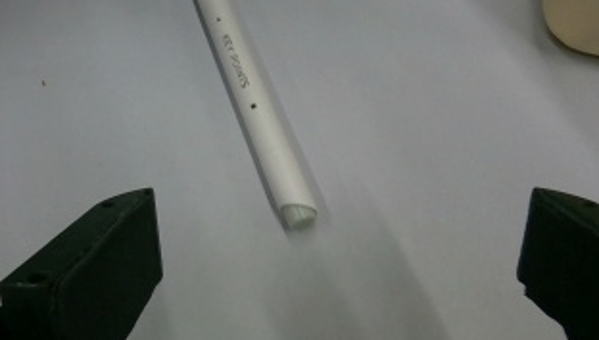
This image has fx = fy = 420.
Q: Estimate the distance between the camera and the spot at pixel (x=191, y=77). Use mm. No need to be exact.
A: 180 mm
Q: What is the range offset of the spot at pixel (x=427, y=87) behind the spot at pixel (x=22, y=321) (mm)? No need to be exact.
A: 125 mm
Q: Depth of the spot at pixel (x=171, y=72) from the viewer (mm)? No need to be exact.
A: 181 mm
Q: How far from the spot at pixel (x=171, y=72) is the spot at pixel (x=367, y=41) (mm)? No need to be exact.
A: 89 mm
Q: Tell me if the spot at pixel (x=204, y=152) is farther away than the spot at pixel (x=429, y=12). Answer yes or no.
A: no
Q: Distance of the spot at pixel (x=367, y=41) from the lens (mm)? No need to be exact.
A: 195 mm
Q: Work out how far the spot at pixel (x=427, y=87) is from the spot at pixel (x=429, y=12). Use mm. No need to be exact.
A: 47 mm
